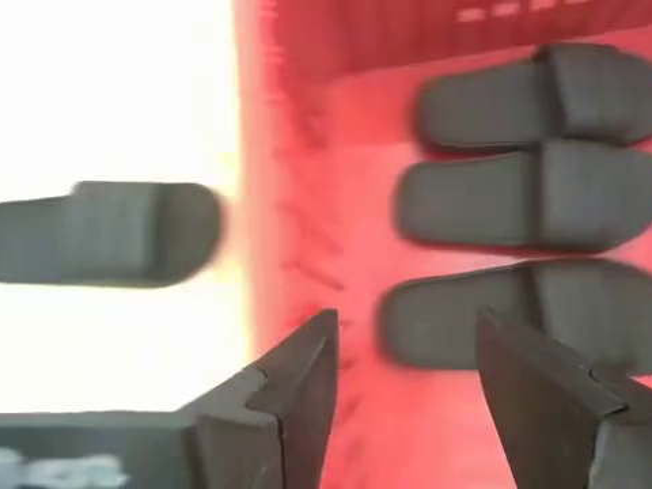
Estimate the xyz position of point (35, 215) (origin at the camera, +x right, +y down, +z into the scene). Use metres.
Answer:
(-0.278, -0.028, 0.450)

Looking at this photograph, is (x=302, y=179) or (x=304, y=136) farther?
(x=304, y=136)

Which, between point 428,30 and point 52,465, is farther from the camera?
point 428,30

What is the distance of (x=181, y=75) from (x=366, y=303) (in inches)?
12.44

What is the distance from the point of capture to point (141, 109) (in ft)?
1.600

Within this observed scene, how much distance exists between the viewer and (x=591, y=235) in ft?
1.141

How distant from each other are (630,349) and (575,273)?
0.071m

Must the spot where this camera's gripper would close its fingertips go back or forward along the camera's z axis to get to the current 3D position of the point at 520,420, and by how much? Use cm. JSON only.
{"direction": "back", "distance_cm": 2.9}

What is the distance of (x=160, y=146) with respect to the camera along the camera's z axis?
0.476 metres

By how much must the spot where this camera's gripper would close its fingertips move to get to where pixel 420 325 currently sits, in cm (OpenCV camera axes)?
(6.1, 5.1, 27.0)

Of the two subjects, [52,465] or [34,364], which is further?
[34,364]

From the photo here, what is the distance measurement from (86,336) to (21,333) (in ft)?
0.212

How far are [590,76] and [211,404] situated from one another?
1.378ft

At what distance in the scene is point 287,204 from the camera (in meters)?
0.252

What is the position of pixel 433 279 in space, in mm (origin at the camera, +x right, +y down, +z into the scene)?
(97, 31, 389)

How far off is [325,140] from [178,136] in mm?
162

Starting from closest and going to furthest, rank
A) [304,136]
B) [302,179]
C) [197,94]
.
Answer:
1. [302,179]
2. [304,136]
3. [197,94]

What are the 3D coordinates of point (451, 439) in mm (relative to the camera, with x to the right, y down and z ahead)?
(111, 173, 380)

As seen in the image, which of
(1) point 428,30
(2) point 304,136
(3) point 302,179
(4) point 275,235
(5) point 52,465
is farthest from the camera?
(1) point 428,30

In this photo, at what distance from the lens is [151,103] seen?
1.599 ft

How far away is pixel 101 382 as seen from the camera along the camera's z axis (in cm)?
43.3

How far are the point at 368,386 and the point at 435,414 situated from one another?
0.211ft

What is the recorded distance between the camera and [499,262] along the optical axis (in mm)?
399

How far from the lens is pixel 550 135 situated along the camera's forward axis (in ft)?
1.214

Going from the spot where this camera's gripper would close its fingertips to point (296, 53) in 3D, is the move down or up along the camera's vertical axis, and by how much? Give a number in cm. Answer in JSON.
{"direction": "up", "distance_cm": 16.1}

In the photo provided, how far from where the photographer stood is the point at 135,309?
44.4 cm

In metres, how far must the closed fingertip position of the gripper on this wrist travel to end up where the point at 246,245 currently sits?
0.143
